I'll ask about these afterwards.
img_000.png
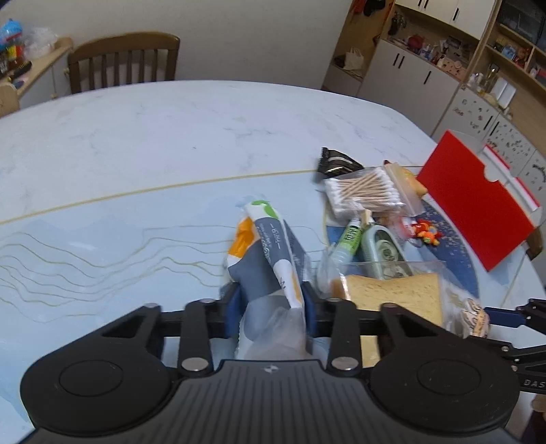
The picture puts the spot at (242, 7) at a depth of 79.2 centimetres.
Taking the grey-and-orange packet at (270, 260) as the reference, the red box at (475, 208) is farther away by 16.1 centimetres.
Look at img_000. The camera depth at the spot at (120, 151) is 25.7 centimetres.
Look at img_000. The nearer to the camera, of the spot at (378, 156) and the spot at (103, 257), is the spot at (103, 257).
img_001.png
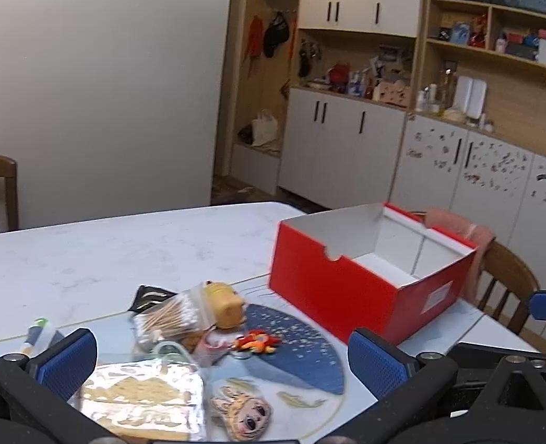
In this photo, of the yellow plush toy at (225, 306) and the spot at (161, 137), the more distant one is the spot at (161, 137).
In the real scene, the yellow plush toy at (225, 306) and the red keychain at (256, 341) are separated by 5.6 centimetres, point to point.
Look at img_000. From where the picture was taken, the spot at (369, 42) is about 215.7 centimetres away.
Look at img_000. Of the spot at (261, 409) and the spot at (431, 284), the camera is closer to the spot at (261, 409).
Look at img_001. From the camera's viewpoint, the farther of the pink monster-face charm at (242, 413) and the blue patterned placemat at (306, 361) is the blue patterned placemat.
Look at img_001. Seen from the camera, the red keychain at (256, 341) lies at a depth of 44.7 centimetres.
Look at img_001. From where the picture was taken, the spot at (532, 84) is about 184.2 centimetres away.
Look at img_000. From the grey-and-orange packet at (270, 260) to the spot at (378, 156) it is 35.2 centimetres.
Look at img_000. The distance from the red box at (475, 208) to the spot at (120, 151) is 49.1 centimetres.
